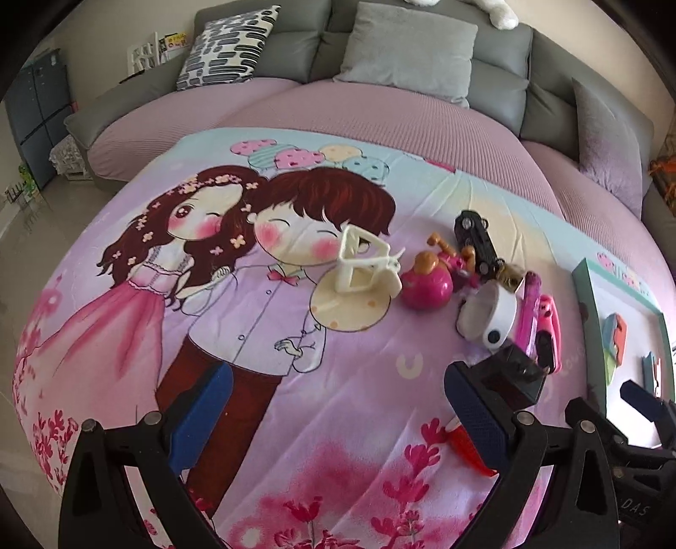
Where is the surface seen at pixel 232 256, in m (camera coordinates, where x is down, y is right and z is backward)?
(-0.031, -0.092, -0.215)

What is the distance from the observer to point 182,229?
22.5cm

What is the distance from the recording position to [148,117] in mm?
532

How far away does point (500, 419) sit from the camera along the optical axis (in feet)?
0.212

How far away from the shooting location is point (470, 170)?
358 mm

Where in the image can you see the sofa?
(499, 55)

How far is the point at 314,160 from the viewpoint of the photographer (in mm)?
296

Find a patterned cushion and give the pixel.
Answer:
(230, 44)

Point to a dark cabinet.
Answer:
(36, 110)

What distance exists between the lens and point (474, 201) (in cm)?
27.7

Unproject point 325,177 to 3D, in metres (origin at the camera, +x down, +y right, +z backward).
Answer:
(-0.128, -0.013, -0.274)

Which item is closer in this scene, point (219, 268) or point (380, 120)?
point (219, 268)

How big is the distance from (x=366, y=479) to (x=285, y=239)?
0.201 metres

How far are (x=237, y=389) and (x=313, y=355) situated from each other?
0.057m

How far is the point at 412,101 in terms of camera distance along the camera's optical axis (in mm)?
501

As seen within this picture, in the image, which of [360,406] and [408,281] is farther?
[408,281]

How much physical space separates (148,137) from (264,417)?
0.784 m

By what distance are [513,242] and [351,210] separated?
0.191 meters

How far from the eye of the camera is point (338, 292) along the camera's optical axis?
20.3cm

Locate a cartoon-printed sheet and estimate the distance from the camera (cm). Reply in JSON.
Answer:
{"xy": [237, 304], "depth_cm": 19.1}

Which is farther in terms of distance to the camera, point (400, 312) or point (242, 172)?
point (242, 172)
